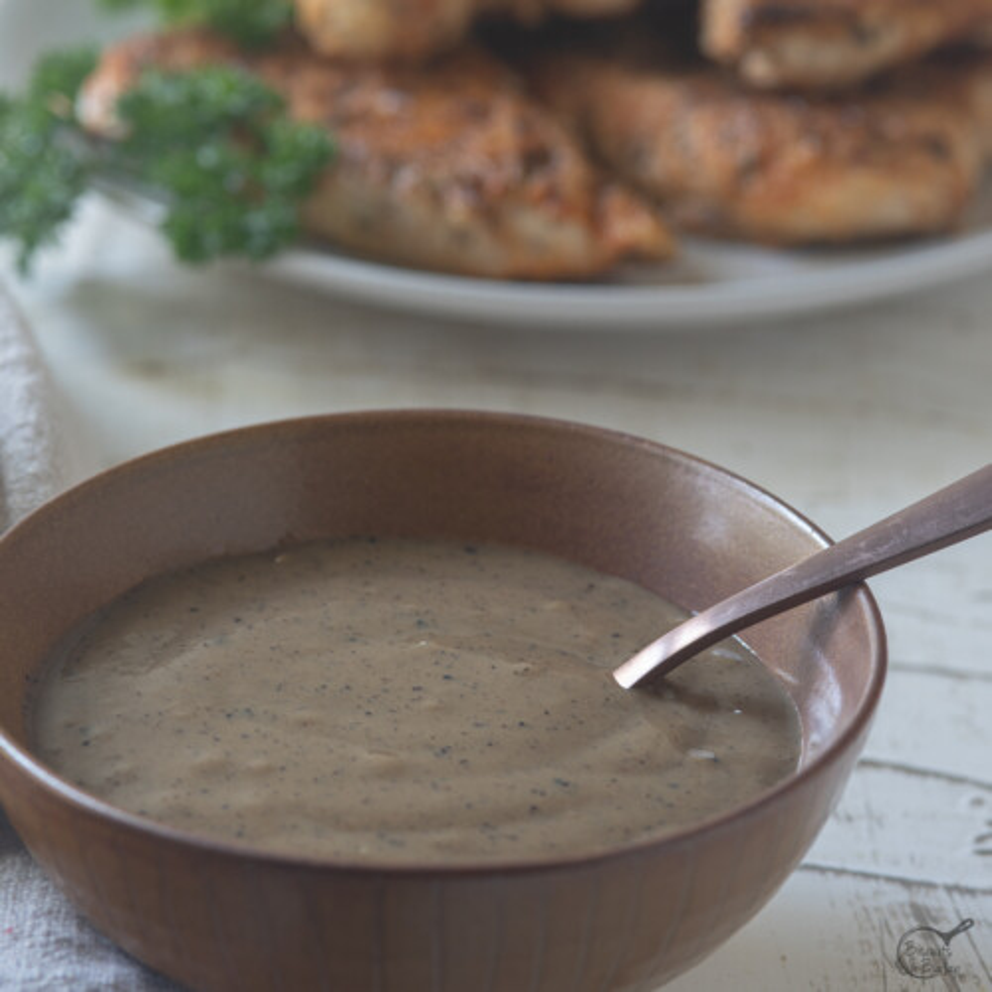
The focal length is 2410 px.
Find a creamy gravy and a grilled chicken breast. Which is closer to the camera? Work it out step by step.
Creamy gravy: pixel (403, 707), depth ≈ 37.8 cm
Grilled chicken breast: pixel (429, 161), depth ≈ 61.9 cm
Comparison: 37.8 < 61.9
Answer: creamy gravy
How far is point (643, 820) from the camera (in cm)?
35.8
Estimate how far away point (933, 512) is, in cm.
38.6
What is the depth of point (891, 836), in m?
0.437
